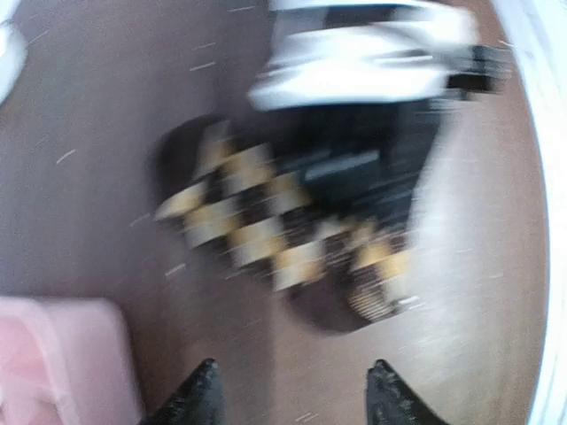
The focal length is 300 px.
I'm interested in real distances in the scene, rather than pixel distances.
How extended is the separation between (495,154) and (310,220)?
0.493 ft

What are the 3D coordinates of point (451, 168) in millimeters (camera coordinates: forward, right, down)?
(186, 112, -37)

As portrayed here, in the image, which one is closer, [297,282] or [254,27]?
[297,282]

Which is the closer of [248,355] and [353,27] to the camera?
[353,27]

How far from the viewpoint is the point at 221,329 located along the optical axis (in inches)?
7.45

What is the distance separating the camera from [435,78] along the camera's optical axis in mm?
97

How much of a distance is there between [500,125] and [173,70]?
0.874 feet

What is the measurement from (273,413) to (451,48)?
235 mm

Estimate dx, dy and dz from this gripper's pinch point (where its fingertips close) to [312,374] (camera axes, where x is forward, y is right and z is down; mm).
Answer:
(89, 13, 50)

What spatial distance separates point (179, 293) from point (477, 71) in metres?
0.213

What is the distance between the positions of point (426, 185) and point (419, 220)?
0.025 meters

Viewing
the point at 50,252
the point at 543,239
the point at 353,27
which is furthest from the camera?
the point at 50,252

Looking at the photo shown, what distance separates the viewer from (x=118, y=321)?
19.5cm

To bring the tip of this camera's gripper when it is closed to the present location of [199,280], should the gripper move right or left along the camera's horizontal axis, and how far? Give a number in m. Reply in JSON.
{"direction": "left", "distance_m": 0.063}

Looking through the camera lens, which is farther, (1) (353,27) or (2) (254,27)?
(2) (254,27)

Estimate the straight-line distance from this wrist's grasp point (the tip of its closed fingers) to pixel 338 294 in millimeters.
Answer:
91

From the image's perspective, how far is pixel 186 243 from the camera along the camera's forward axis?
0.196 m

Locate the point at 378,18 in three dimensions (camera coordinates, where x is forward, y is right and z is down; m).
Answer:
(0.097, 0.035, -0.082)

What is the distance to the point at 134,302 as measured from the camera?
0.644ft

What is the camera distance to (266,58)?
204 mm

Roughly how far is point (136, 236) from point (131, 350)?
89mm

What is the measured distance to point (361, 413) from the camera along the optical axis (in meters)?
0.176

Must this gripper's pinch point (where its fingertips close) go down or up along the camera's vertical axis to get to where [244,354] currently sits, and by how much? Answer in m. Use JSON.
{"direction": "down", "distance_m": 0.037}

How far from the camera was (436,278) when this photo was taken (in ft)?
0.592

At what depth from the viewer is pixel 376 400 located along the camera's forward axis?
0.243ft

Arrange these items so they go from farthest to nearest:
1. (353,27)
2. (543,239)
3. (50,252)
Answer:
1. (50,252)
2. (543,239)
3. (353,27)

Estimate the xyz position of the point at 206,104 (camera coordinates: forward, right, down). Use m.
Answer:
(0.205, -0.063, -0.087)
